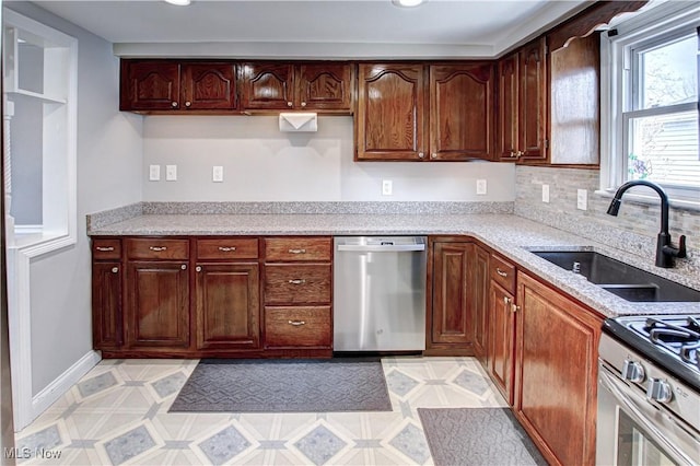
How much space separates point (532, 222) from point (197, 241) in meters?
2.24

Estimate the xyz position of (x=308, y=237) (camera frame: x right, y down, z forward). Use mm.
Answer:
(-263, 32, 3334)

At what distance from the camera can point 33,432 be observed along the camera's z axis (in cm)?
251

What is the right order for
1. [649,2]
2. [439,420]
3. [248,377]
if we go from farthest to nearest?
[248,377] → [439,420] → [649,2]

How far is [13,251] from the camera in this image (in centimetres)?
252

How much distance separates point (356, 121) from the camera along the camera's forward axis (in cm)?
366

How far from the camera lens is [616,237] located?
2605mm

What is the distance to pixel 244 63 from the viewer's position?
359 cm

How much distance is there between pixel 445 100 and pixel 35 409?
310cm

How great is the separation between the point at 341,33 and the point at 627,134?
177 cm

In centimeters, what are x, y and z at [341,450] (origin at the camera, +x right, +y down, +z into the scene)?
(-4, 99, 238)

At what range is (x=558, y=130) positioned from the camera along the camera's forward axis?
2.73 metres

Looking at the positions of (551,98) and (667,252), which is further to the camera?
(551,98)

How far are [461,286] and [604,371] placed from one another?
70.2 inches

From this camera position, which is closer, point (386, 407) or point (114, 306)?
point (386, 407)

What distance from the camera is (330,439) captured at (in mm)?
2469

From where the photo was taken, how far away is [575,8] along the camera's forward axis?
2477 millimetres

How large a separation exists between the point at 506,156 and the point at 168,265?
2.31 m

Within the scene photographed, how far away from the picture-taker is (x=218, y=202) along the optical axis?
3971mm

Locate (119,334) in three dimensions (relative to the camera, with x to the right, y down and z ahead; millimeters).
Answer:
(-1488, 654, 3359)

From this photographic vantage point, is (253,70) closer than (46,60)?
No

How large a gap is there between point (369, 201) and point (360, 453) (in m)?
2.07

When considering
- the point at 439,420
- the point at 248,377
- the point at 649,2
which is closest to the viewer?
the point at 649,2
